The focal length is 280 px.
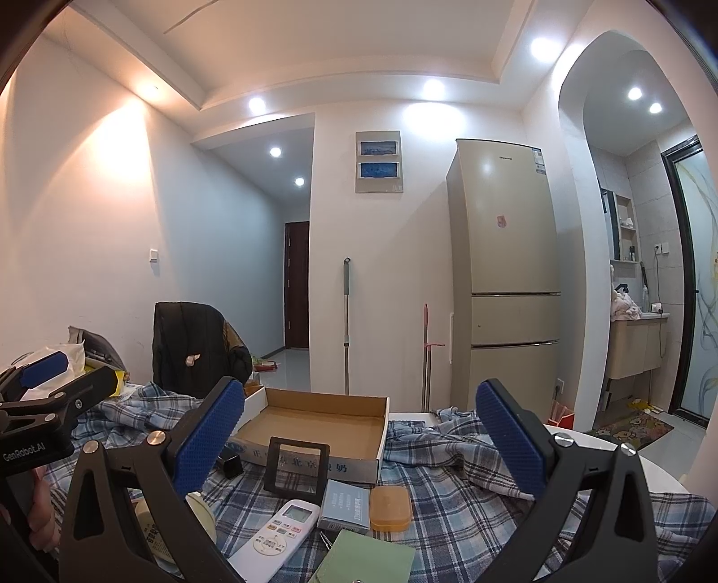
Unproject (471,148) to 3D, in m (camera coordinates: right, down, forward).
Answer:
(0.593, -0.787, 1.192)

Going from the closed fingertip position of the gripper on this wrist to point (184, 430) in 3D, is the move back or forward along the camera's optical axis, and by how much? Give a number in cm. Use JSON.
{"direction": "back", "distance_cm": 6.1}

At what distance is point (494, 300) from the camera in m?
1.202

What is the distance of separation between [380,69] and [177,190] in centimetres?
192.1

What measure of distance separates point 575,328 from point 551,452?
5.757 ft

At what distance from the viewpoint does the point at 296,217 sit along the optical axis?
14.901ft

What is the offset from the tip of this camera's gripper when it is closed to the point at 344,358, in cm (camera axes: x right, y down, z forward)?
(-8.9, 35.2, 164.4)

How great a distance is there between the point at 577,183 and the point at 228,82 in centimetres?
257.9

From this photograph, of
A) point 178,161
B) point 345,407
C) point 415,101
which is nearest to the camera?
point 345,407

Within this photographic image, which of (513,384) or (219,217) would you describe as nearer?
(513,384)

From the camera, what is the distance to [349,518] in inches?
7.72

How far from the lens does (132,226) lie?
1.455 metres

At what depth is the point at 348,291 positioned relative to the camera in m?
1.763

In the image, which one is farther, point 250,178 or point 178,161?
point 250,178

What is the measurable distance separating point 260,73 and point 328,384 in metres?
2.373

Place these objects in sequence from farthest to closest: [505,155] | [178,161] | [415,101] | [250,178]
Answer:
1. [250,178]
2. [178,161]
3. [415,101]
4. [505,155]

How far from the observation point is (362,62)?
1.416 metres

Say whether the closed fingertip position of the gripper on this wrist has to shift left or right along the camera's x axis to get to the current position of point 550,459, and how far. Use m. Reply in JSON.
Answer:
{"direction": "right", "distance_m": 0.054}

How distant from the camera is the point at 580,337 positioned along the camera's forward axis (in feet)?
4.004

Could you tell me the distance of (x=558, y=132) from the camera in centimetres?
118.6

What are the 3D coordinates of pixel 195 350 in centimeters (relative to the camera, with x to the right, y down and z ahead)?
(-92.8, 29.0, 136.8)

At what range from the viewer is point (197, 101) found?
4.954ft

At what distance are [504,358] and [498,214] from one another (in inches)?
28.01

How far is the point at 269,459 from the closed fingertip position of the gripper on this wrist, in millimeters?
232

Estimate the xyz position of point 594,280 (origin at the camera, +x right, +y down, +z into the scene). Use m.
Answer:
(1.381, -0.113, 1.168)

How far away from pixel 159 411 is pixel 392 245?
1.596 meters
